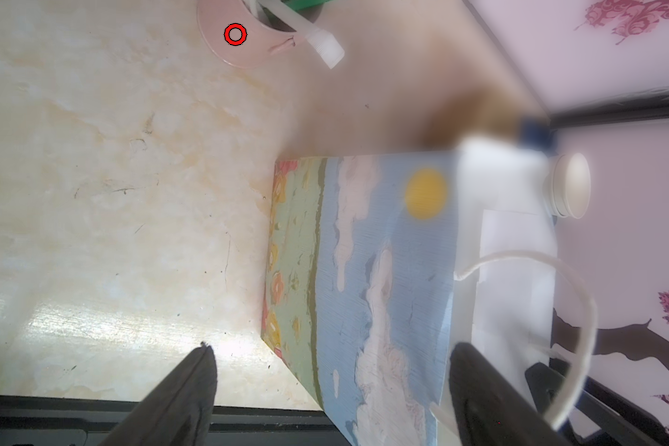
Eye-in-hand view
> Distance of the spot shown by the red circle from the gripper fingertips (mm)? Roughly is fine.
Roughly 290 millimeters.
